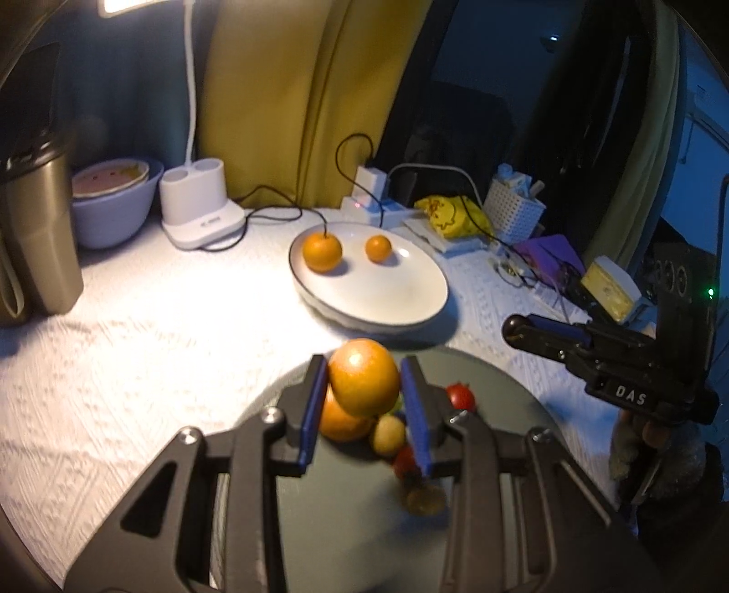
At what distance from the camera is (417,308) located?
0.294 metres

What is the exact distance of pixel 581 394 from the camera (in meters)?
0.261

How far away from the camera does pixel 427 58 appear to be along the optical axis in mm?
348

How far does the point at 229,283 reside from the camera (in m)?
0.260

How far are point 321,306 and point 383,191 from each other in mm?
290

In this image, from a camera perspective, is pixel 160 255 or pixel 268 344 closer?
pixel 268 344

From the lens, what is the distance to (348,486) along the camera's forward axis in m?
0.149

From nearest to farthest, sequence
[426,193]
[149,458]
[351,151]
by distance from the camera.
1. [149,458]
2. [351,151]
3. [426,193]

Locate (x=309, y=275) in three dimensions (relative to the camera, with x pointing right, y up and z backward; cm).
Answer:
(-5.6, 2.0, -29.0)

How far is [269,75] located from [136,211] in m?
0.224

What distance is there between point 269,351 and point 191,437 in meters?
0.155

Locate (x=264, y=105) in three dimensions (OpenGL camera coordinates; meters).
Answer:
(-0.123, 0.237, -0.276)

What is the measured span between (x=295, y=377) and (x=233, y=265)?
152mm

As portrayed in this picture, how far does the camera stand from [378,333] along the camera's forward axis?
0.262 m

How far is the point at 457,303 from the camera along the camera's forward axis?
335mm

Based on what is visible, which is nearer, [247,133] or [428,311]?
[428,311]

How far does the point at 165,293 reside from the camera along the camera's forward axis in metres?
0.221

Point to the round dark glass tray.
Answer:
(501,388)
